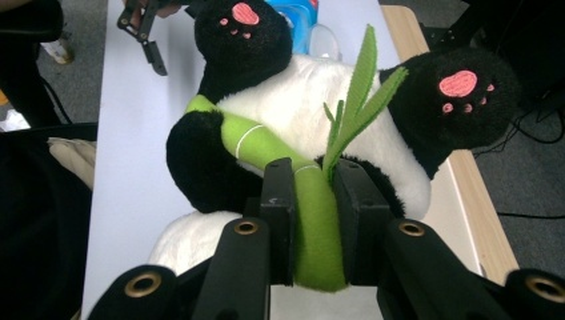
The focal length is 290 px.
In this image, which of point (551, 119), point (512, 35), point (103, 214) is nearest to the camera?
point (103, 214)

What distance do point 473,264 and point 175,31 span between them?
52.5 centimetres

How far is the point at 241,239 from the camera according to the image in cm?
6.7

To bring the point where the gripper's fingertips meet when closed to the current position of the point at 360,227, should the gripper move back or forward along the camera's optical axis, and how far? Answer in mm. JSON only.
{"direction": "back", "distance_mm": 39}

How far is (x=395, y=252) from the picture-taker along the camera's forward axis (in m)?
0.065

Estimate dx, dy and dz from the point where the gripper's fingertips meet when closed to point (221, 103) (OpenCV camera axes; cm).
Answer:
(-4.4, -3.9, 5.5)

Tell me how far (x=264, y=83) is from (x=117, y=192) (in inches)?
12.17

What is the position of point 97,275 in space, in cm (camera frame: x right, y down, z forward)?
(-21.6, 13.5, 33.6)

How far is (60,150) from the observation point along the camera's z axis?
1.560ft

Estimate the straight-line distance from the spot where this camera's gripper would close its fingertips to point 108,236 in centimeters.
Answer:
33.9

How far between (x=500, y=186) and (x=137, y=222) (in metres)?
1.527

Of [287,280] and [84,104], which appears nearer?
[287,280]

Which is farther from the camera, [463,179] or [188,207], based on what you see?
[463,179]

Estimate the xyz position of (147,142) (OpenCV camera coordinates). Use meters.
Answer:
(-0.190, -0.025, 0.407)

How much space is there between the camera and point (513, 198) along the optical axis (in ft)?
4.304

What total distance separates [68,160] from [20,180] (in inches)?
2.97

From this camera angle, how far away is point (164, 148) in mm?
407

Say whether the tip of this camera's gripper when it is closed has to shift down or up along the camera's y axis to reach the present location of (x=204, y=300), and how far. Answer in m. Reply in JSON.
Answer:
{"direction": "down", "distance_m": 0.018}

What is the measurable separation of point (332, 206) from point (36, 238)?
46.9 cm

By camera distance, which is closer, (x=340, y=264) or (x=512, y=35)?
(x=340, y=264)

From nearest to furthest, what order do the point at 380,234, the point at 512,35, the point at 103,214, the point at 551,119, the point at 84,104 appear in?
the point at 380,234, the point at 103,214, the point at 84,104, the point at 512,35, the point at 551,119

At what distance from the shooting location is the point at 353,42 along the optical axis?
54.2 centimetres

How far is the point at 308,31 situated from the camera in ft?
1.438

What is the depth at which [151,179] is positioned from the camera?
0.388m

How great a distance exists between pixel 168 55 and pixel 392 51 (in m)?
0.403

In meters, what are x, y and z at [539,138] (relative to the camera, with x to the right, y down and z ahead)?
(1.315, -0.111, 1.474)

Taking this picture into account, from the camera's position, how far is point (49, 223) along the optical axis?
40.8 centimetres
